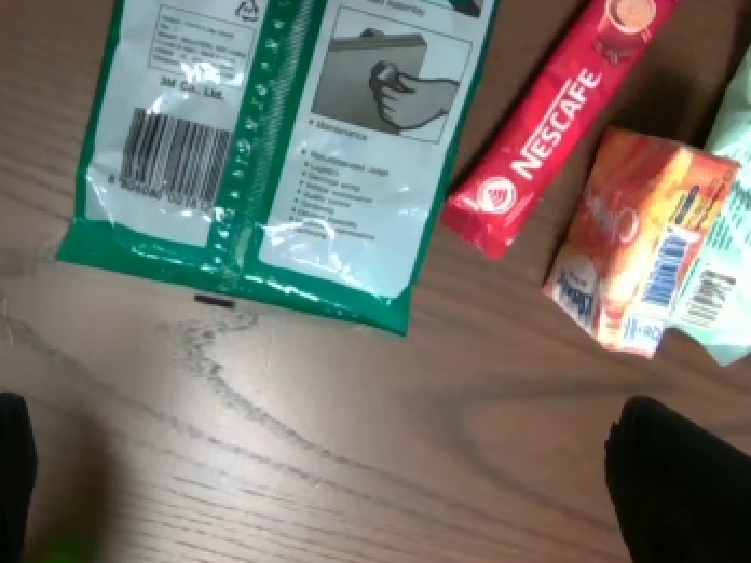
Determine whether the orange packet at pixel [659, 184] must move left or right to become horizontally centred in the image. Format: JSON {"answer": "left"}
Is the width of the orange packet at pixel [659, 184] over 93 millimeters? Format: JSON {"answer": false}
